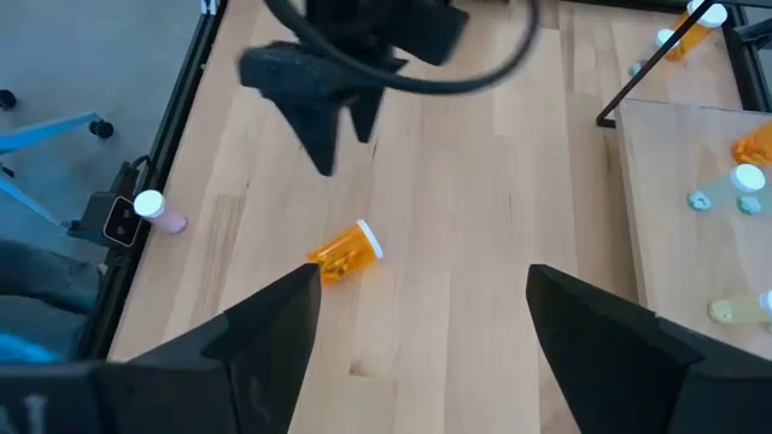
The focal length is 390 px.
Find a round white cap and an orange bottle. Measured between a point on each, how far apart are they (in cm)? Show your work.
Round white cap: pixel (148, 200), depth ≈ 36.9 cm
Orange bottle: pixel (352, 251), depth ≈ 39.7 cm
Offset in the image plane ≈ 20.0 cm
Depth offset = 39.7 - 36.9 = 2.8 cm
Distance = √(offset in the image plane² + depth offset²) = √(20.0² + 2.8²) = 20.2 cm
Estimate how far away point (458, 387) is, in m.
0.379
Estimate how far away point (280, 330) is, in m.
0.076
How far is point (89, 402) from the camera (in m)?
0.034
